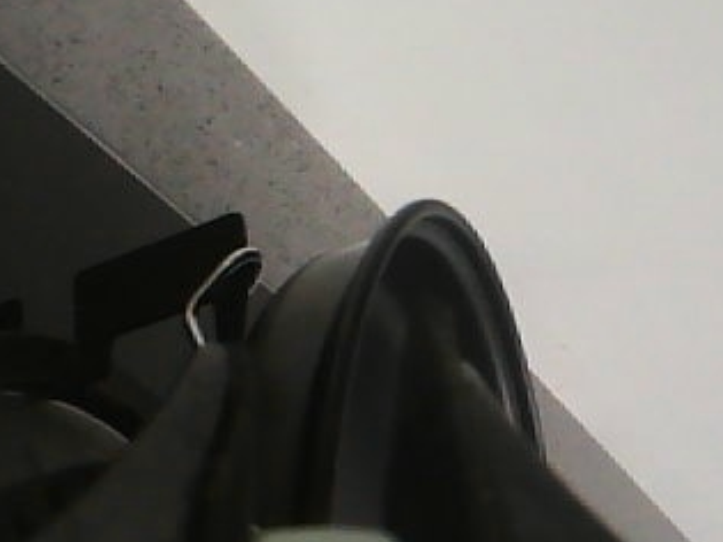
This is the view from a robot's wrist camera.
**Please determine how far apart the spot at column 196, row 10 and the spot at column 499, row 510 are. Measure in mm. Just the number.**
361

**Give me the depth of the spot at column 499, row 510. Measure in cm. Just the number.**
8.9

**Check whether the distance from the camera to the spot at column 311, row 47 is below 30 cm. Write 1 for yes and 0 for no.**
0

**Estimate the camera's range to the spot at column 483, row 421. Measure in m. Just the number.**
0.105

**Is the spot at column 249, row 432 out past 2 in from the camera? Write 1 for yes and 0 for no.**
1

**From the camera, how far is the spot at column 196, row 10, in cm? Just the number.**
42.2

